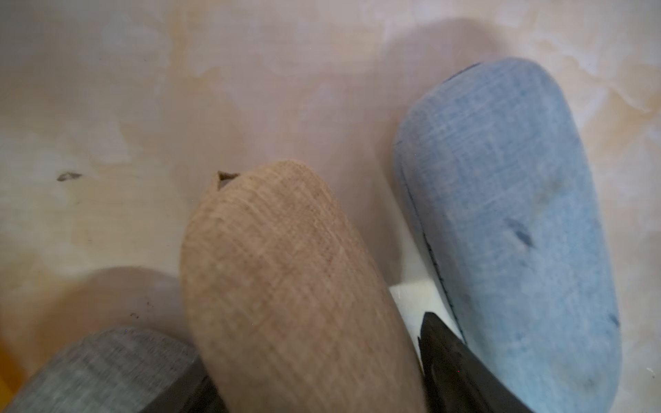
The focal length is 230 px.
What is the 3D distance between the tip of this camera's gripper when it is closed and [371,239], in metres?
0.040

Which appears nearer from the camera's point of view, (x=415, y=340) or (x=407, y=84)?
(x=407, y=84)

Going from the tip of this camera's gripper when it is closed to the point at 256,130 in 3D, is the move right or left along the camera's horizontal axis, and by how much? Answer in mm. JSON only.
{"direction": "left", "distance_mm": 30}

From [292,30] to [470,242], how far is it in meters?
0.094

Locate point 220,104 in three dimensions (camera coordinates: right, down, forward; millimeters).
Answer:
(-42, -34, 88)

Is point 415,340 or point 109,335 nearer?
point 109,335

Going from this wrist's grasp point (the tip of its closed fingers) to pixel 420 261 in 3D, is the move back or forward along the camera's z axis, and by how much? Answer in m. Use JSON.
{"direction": "forward", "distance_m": 0.018}

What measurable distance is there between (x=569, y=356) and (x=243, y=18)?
0.168 metres

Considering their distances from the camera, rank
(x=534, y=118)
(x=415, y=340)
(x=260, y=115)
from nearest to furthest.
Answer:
(x=534, y=118), (x=260, y=115), (x=415, y=340)

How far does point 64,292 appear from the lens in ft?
0.308

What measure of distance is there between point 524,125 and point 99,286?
0.544 ft

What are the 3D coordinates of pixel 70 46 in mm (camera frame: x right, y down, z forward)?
(-90, -49, 79)

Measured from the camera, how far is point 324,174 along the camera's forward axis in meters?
0.098

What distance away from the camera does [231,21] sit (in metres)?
0.083

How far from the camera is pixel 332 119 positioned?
0.094 m

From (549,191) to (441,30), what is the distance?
0.069 m

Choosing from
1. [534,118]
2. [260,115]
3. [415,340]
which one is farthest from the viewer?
[415,340]

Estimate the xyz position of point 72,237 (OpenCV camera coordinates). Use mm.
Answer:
(-102, 14, 90)

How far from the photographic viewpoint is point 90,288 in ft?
0.311

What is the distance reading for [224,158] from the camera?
0.092m

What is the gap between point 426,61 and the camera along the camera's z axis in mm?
94

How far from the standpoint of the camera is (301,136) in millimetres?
94

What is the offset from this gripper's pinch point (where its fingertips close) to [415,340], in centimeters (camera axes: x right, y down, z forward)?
(4.3, 1.8, 2.5)

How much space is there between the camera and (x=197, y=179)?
0.302ft

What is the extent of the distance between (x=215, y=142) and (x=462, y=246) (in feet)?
0.314

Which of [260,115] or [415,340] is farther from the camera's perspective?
[415,340]
